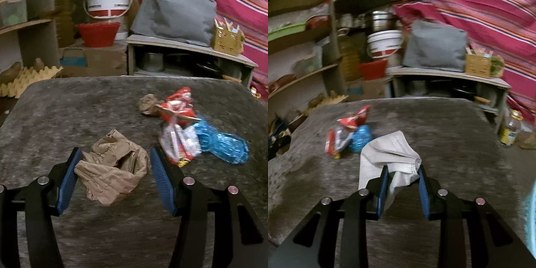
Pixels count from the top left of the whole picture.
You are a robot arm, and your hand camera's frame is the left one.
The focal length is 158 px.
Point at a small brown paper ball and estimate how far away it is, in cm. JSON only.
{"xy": [147, 104], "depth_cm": 30.5}
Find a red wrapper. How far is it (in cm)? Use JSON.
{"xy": [178, 107], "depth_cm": 24.9}
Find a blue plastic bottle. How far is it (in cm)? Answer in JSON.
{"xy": [222, 145], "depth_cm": 21.0}
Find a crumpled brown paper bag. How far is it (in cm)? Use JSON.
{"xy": [112, 168], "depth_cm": 9.7}
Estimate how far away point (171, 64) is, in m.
0.925
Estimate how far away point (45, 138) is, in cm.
26.4
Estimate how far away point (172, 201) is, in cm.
6.5
